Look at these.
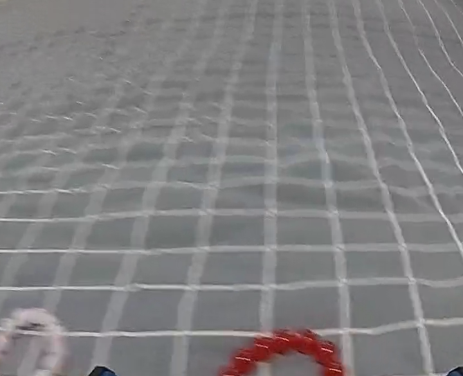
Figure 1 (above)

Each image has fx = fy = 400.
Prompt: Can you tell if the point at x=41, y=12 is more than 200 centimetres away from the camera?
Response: No.

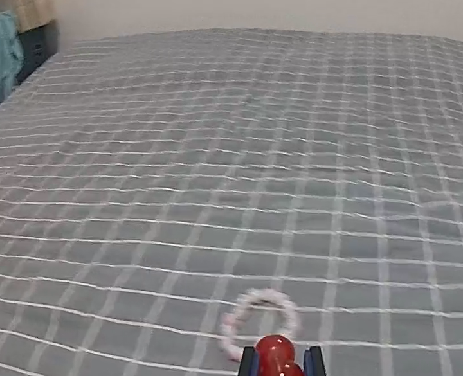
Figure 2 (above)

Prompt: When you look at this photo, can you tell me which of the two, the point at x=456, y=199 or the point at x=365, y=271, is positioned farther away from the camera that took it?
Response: The point at x=456, y=199.

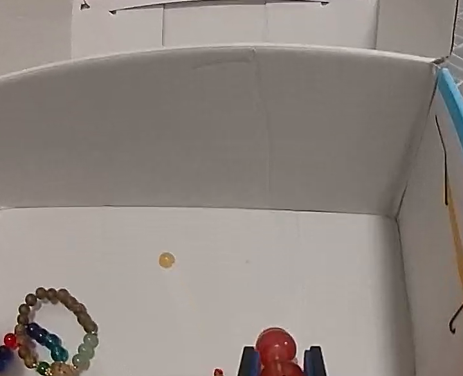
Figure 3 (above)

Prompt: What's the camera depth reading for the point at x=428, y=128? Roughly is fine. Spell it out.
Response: Nineteen centimetres.

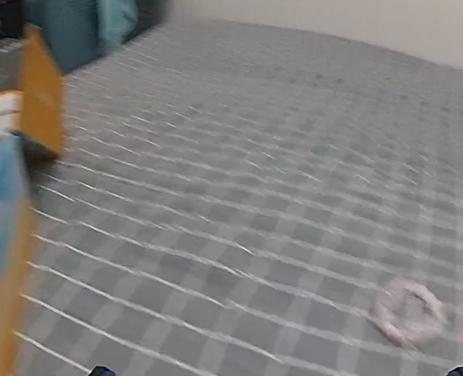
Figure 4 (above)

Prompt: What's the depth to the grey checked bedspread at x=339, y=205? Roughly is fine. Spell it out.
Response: Forty-seven centimetres.

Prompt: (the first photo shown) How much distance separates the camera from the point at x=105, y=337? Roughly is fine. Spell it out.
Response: Twenty-two centimetres.

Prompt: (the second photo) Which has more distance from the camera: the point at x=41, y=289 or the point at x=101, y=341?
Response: The point at x=41, y=289.

